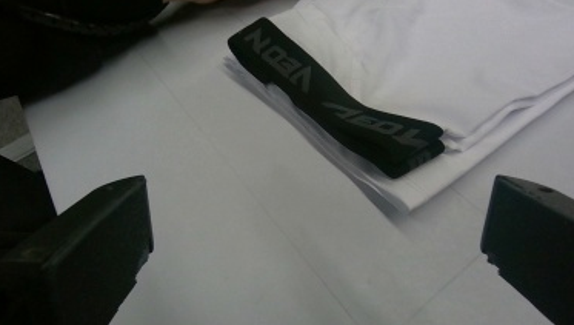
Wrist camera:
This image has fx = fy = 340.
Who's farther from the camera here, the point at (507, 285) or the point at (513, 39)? point at (513, 39)
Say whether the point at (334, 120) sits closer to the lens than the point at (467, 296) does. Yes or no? no
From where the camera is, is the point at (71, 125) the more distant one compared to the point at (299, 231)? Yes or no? yes
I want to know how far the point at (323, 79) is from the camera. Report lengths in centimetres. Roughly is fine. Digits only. 22
